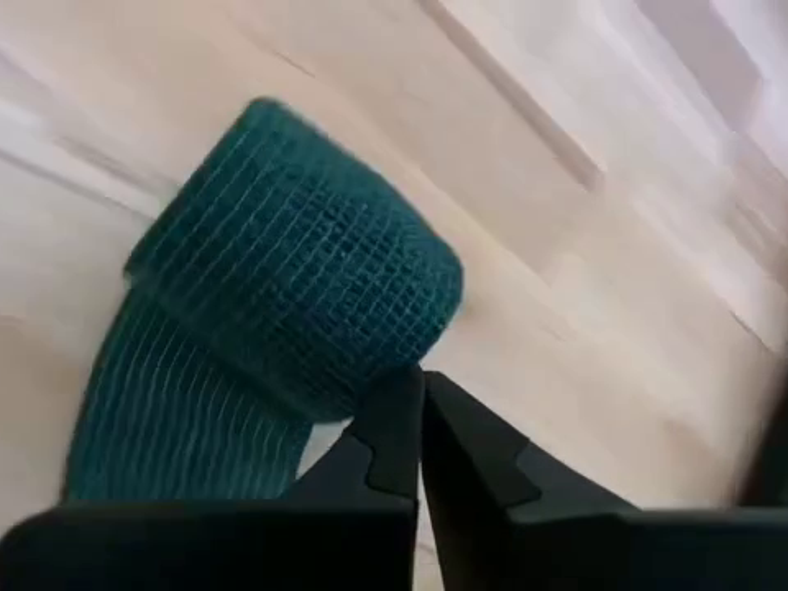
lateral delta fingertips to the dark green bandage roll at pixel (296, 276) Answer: 1.0 inches to the left.
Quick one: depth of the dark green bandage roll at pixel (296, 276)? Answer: 3.9 inches.
